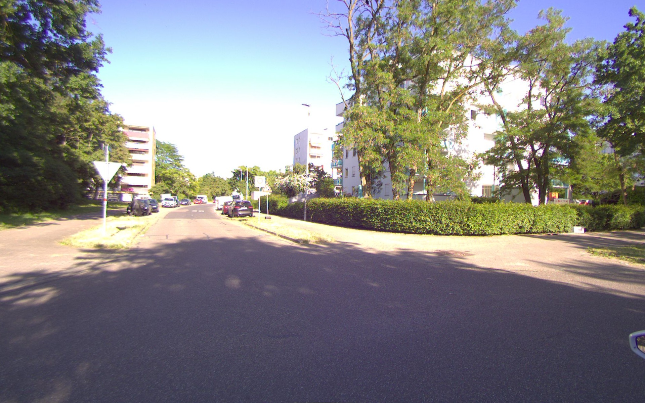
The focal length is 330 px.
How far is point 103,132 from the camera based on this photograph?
38126 mm

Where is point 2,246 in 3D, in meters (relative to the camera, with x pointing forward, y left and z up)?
(9.28, 9.05, -1.14)

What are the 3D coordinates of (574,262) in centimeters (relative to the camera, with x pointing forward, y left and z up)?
(968, -730, -164)

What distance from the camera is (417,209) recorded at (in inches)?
618

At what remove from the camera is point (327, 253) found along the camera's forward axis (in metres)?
10.0

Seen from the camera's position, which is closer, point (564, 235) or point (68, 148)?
point (564, 235)

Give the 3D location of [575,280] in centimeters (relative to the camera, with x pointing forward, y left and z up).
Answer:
(714, -541, -159)

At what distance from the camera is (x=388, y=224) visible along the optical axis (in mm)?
16525

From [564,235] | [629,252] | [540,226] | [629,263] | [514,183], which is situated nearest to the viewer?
[629,263]

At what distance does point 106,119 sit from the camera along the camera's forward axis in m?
37.4

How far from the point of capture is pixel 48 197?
23.8 m

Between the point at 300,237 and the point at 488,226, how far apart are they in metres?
8.94

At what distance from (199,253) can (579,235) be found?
1730 cm

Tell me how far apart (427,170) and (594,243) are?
968cm

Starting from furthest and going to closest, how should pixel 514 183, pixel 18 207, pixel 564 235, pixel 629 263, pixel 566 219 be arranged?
pixel 514 183, pixel 18 207, pixel 566 219, pixel 564 235, pixel 629 263

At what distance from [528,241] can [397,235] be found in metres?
5.18

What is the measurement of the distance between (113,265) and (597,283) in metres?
10.6

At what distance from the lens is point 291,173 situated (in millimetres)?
61855

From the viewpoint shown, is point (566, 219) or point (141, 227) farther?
point (566, 219)

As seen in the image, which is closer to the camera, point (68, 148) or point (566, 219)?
point (566, 219)

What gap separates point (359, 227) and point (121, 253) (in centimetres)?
1127

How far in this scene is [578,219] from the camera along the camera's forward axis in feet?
64.6

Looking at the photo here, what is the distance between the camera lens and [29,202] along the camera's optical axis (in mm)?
24318
